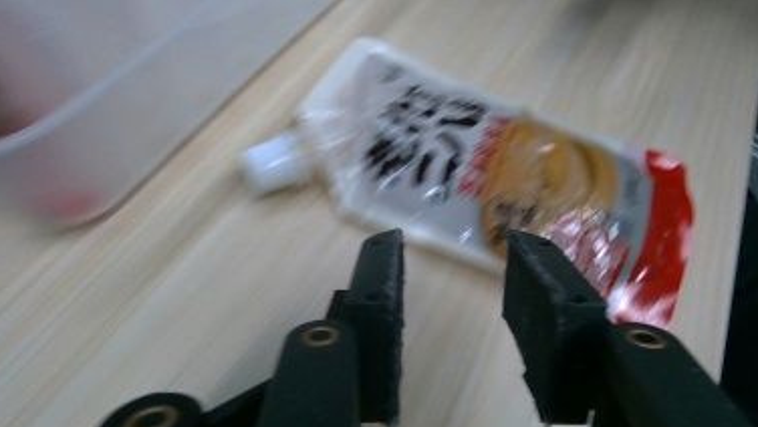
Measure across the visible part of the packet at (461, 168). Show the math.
Real size ≈ 16.1 cm
Opposite edges: (302, 105), (686, 257)
Size in pixels = sqrt((686 - 302)^2 + (257 - 105)^2) = 413 px
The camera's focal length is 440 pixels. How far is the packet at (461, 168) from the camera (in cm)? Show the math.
Distance from the camera = focal length * real size / size in pixels = 440 * 16.1 / 413 = 17.2 cm
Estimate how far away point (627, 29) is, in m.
0.255
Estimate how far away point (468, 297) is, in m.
0.161
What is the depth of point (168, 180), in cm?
16.4
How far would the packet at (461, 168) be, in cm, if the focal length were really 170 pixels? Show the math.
Distance from the camera = focal length * real size / size in pixels = 170 * 16.1 / 413 = 6.6 cm
